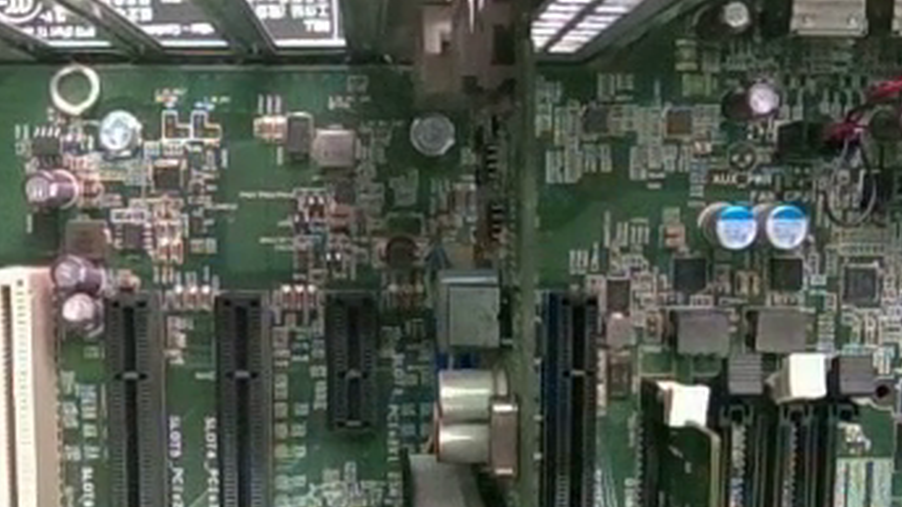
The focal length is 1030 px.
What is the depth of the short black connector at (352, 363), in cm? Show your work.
Actual span: about 2.6 cm
Endpoints: (352, 291), (352, 427)
Span in pixels = 427 - 291 = 136 px
Distance = focal length * actual span / span in pixels = 1030 * 2.6 / 136 = 19.7 cm
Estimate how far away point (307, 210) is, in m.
0.195
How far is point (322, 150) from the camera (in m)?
0.193
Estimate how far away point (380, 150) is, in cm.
19.4
